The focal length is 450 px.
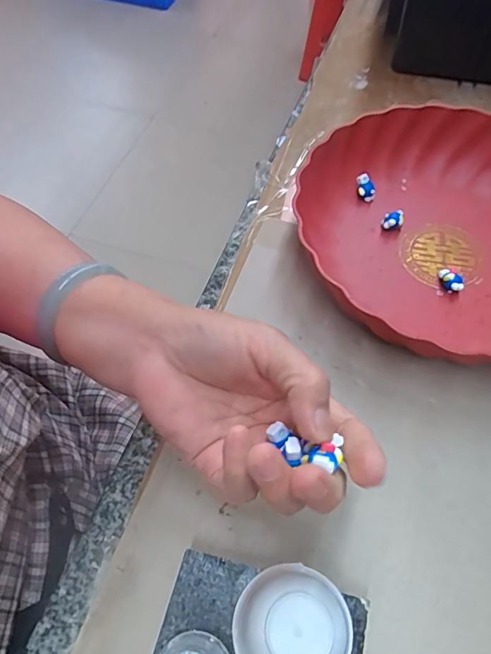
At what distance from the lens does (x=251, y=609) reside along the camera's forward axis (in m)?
0.195

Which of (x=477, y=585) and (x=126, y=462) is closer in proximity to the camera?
(x=477, y=585)

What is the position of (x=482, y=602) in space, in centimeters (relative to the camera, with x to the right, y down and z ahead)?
(12.9, 15.0, 23.1)

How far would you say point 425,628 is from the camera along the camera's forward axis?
22.3 centimetres

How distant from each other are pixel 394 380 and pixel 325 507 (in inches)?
5.89

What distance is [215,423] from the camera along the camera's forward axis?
0.225 m

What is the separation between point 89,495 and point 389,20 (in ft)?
2.060

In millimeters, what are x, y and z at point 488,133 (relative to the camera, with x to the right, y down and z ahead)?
(213, -168, 412)

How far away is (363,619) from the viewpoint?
8.40 inches

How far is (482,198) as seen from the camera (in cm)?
41.8

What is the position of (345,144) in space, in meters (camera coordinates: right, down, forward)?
(0.085, -0.152, 0.399)

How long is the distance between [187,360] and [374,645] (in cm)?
17.7

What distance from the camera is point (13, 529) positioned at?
0.247m

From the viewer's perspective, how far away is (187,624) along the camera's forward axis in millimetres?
212

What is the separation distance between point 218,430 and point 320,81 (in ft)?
1.597

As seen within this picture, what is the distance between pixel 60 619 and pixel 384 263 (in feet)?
1.086

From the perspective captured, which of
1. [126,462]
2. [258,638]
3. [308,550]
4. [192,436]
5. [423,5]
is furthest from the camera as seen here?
[423,5]

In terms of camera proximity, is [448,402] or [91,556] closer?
[91,556]

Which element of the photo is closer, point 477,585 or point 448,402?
point 477,585

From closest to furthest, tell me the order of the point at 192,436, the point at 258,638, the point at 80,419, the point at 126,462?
the point at 258,638 < the point at 192,436 < the point at 126,462 < the point at 80,419

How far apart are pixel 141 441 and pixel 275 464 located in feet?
0.457

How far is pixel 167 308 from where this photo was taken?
0.786 ft

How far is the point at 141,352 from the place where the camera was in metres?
0.229
